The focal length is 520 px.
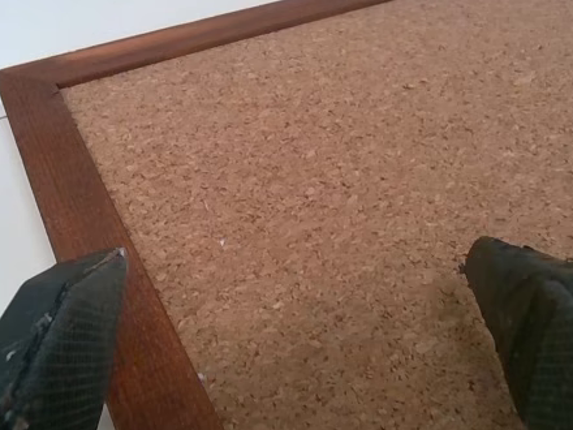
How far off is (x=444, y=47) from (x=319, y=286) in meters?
0.119

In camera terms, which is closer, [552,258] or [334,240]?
[552,258]

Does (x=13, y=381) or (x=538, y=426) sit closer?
(x=13, y=381)

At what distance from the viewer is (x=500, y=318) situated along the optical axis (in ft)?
0.311

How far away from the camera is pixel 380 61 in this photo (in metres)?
0.181

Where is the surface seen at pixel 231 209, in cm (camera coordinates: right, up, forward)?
(-1.4, 0.1, 13.0)

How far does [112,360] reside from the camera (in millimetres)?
92

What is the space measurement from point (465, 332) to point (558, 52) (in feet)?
0.436

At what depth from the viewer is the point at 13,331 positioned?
65 millimetres

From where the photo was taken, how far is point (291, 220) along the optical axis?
0.129 meters

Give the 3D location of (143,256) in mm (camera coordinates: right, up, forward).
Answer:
(-35, -10, 123)

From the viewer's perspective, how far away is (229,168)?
14.0cm

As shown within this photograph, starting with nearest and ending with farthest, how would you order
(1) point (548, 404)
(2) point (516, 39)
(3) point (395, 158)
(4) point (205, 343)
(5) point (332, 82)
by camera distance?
(1) point (548, 404) < (4) point (205, 343) < (3) point (395, 158) < (5) point (332, 82) < (2) point (516, 39)

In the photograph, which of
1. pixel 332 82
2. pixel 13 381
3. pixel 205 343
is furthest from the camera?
pixel 332 82

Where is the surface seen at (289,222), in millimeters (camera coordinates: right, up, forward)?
(1, -2, 128)

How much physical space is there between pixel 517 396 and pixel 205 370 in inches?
2.27

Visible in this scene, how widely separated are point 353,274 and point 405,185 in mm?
34

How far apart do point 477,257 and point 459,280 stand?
0.68 inches

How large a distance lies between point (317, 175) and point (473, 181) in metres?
0.043

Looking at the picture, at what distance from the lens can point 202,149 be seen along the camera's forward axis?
0.146m

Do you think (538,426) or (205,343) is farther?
(205,343)

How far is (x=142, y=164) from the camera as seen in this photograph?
144 mm

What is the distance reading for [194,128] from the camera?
0.501 ft
